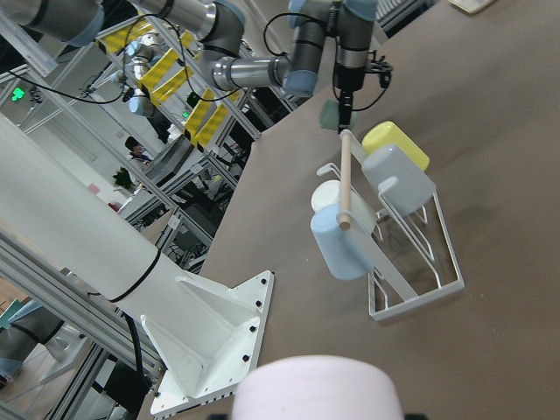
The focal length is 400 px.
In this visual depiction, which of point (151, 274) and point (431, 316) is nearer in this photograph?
point (431, 316)

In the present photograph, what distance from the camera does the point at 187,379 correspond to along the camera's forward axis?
0.713 m

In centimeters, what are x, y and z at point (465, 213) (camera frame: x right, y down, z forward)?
(27.4, 0.8, 60.2)

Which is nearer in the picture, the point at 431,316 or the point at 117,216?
the point at 431,316

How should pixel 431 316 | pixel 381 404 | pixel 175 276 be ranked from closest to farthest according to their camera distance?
pixel 381 404 → pixel 431 316 → pixel 175 276

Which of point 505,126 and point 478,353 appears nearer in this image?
point 478,353

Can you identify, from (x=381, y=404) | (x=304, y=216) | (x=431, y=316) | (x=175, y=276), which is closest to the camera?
(x=381, y=404)

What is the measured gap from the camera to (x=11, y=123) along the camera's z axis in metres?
0.634

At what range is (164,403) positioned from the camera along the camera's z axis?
75.6cm

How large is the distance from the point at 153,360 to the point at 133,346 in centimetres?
9.5

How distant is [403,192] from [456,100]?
0.445 meters

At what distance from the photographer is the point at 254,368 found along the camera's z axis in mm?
667

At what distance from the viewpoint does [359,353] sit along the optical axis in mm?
546

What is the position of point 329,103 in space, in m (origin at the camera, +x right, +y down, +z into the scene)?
(0.111, -0.242, 0.932)

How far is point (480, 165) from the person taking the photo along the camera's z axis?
657mm

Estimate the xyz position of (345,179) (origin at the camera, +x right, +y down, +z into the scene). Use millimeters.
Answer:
(85, -38, 537)

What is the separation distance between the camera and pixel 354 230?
48.1 centimetres

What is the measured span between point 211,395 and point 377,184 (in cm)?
45.2

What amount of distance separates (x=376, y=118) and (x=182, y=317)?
71.4 cm

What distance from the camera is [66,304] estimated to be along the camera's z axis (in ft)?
2.546

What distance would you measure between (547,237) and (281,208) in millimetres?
684

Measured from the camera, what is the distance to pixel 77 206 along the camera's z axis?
2.141 feet

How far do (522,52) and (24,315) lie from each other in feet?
5.795
